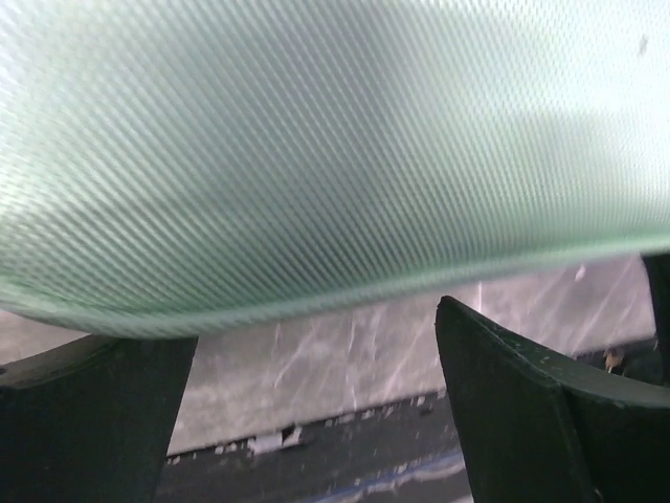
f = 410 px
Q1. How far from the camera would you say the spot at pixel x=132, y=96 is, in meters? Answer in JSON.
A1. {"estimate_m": 0.078}

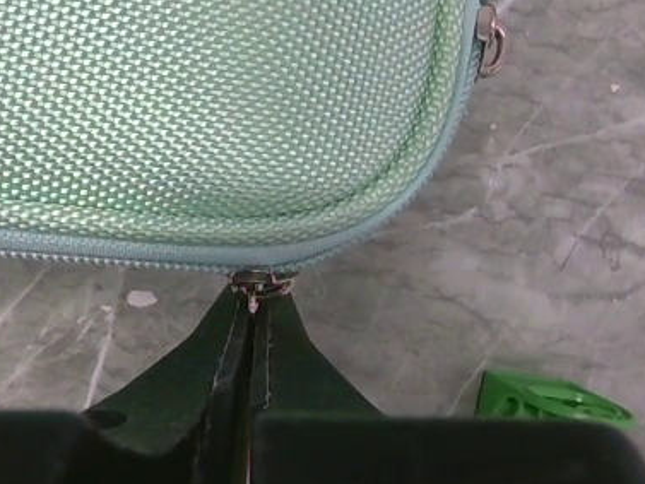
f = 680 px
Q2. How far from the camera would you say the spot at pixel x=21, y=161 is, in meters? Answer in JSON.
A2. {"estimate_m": 0.103}

